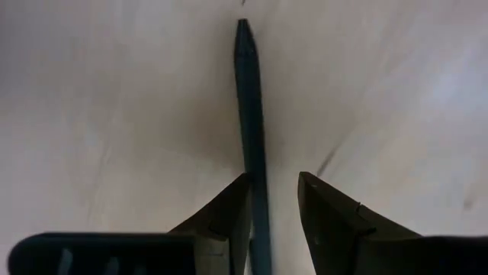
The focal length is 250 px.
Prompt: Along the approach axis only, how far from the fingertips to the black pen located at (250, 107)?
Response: Around 0.008m

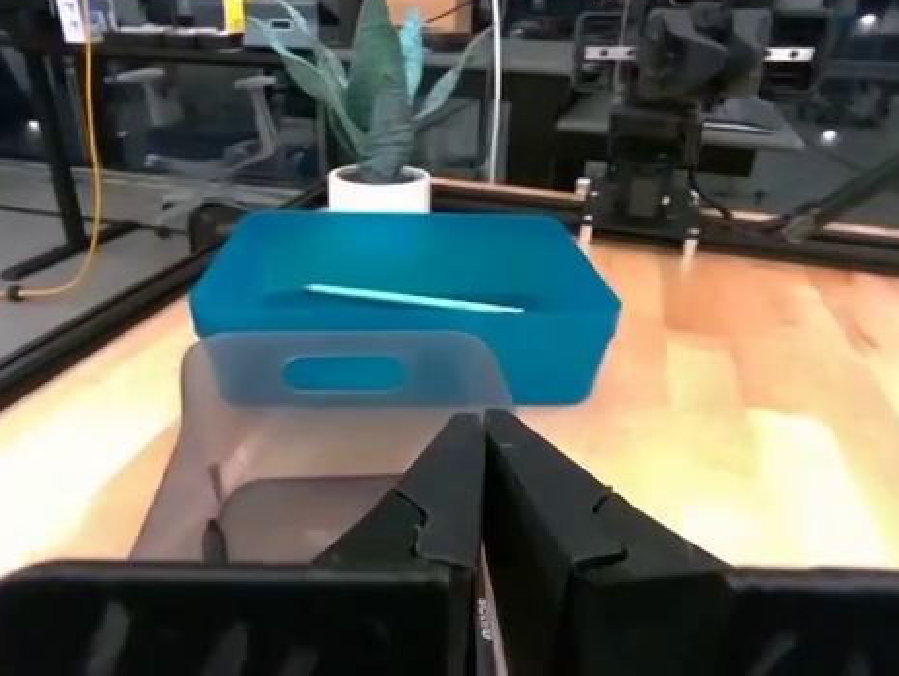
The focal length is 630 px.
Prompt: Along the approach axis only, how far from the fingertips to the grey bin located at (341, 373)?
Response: Around 0.197m

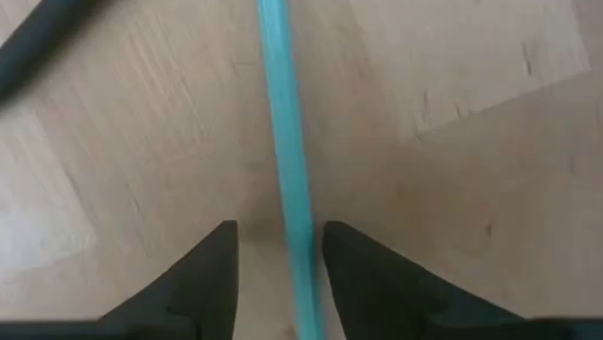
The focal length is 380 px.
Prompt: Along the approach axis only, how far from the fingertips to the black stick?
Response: Around 0.006m

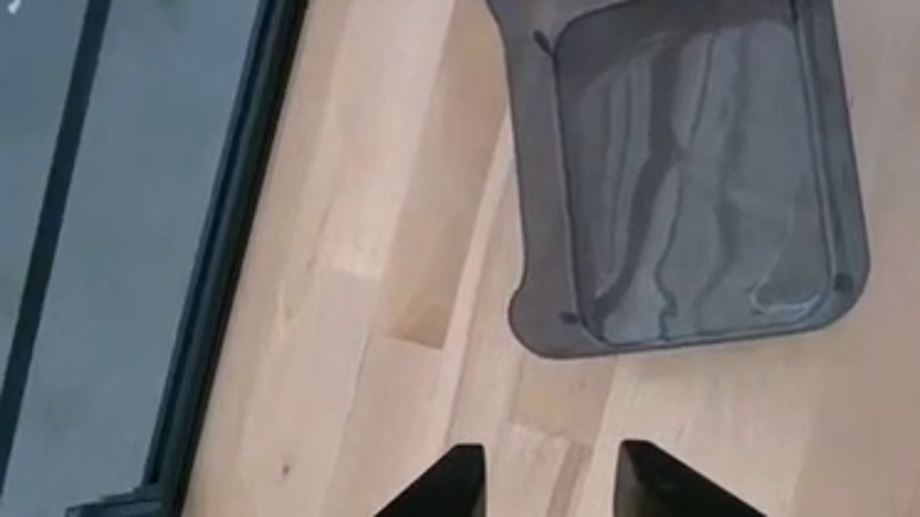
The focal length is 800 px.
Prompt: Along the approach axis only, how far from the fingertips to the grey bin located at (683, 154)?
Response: Around 0.306m

